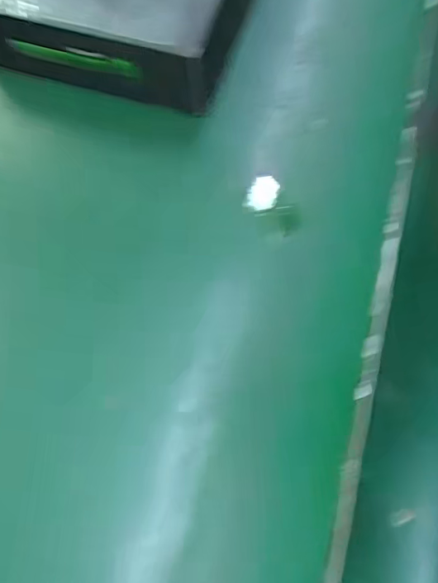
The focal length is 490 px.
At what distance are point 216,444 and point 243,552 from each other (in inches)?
4.43

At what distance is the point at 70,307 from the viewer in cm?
50.0

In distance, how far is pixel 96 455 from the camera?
539 mm

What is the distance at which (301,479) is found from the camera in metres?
0.53

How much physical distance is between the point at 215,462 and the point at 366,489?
302 millimetres

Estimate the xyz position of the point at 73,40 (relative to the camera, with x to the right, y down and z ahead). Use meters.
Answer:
(-0.094, -0.161, 0.307)

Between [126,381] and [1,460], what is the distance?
0.498ft

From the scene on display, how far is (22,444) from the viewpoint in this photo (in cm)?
52.5

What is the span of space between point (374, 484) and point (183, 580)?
1.138 feet

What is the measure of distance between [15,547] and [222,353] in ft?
0.96

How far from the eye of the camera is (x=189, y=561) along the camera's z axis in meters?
0.52

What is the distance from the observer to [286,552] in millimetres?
513

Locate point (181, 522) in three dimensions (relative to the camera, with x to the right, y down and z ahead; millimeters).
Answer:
(-41, 249, 533)

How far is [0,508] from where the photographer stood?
0.52 metres

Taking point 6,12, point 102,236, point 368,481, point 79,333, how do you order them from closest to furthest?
1. point 368,481
2. point 6,12
3. point 102,236
4. point 79,333

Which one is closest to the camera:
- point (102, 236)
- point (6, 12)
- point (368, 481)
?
point (368, 481)

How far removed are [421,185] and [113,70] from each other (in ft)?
0.71

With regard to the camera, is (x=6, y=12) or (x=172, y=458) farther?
(x=172, y=458)

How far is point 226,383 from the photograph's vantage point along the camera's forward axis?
526 millimetres

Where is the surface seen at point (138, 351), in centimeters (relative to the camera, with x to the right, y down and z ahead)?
(-8.6, 6.4, 52.0)

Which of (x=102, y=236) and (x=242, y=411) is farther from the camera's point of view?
(x=242, y=411)

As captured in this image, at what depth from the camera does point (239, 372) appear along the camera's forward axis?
522 millimetres
